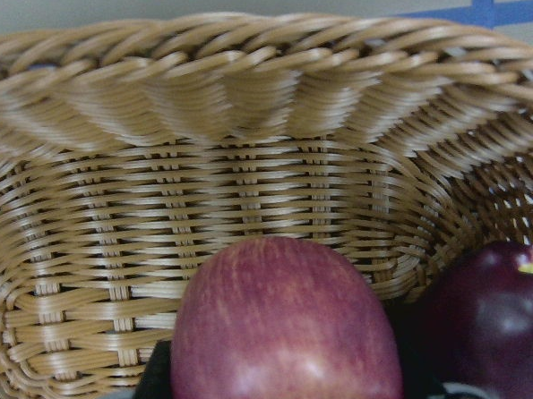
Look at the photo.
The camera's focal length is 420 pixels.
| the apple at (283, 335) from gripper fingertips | 4.5 centimetres. |
